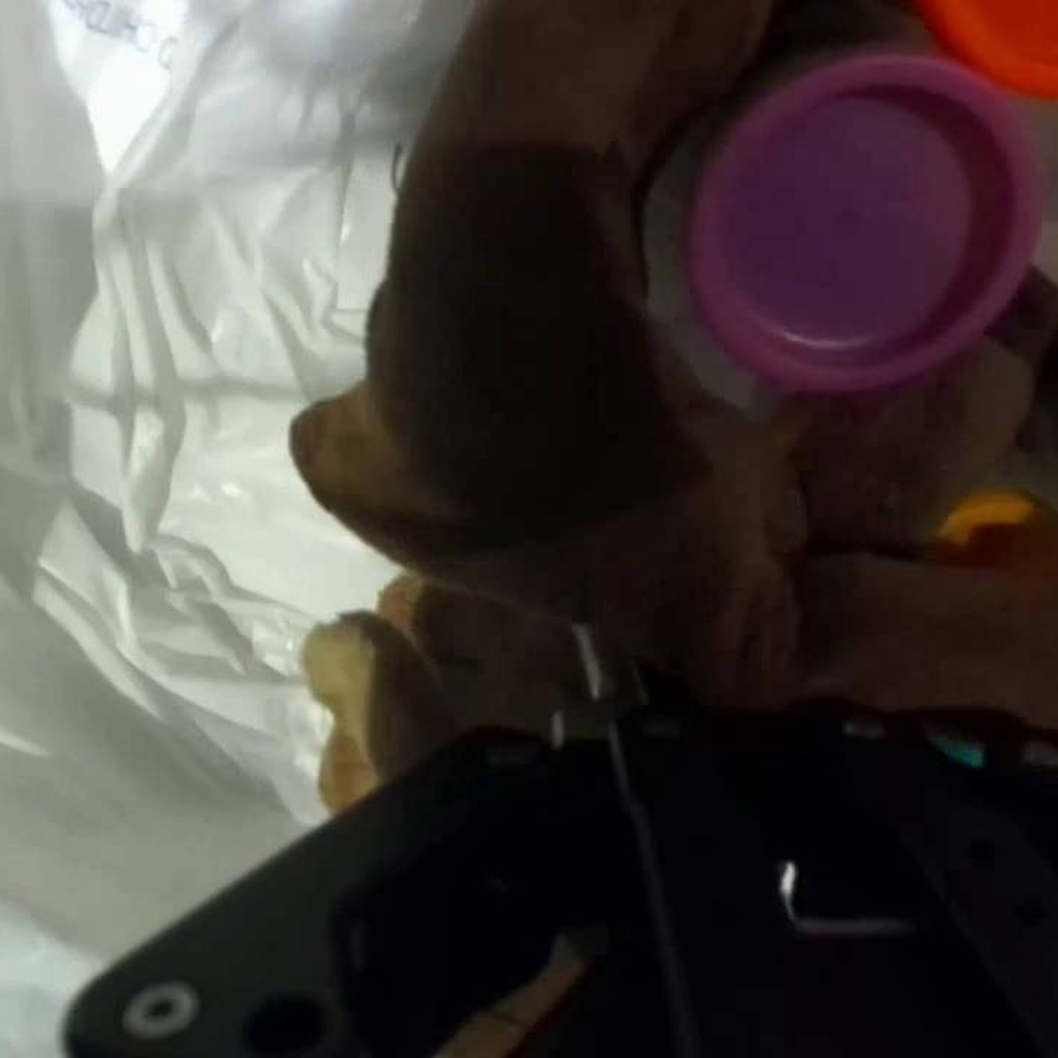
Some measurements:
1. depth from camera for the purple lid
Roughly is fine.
16 centimetres
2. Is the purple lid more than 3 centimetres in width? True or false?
True
